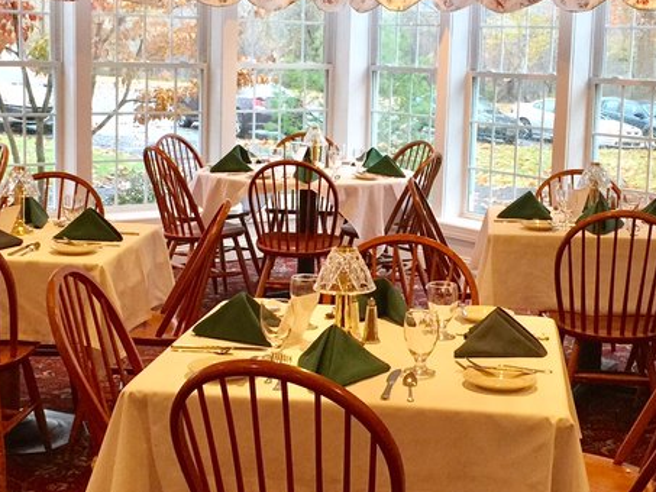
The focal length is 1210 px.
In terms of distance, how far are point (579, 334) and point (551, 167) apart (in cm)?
283

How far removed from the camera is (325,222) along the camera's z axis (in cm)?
622

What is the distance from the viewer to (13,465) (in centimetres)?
416

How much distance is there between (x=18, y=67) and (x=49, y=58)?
202 mm

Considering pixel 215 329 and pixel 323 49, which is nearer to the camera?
pixel 215 329

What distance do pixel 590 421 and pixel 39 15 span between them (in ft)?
13.7

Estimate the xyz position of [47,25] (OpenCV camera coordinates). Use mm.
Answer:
(-1667, -1312, 7181)

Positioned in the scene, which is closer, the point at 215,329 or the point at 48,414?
the point at 215,329

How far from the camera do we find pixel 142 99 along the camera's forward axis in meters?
7.55

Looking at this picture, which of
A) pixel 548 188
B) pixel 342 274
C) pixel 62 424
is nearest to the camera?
pixel 342 274

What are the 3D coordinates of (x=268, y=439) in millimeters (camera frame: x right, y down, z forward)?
(-122, 398, 2502)

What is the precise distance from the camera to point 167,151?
7.59 m

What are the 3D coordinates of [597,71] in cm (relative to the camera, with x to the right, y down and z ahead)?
(155, -100, 689)

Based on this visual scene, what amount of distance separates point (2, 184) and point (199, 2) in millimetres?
3210

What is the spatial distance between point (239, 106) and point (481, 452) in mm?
5688

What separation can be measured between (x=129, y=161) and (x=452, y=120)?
2048 millimetres

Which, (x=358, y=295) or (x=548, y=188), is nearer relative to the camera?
(x=358, y=295)

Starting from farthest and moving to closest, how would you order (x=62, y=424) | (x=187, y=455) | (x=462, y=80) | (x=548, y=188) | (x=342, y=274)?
(x=462, y=80) → (x=548, y=188) → (x=62, y=424) → (x=342, y=274) → (x=187, y=455)

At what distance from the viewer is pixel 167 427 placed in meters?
2.54

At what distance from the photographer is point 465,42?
7.62 metres

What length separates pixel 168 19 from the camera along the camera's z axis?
7.60 meters

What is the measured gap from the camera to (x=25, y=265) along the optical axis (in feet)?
13.3

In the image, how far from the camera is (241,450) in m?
2.50
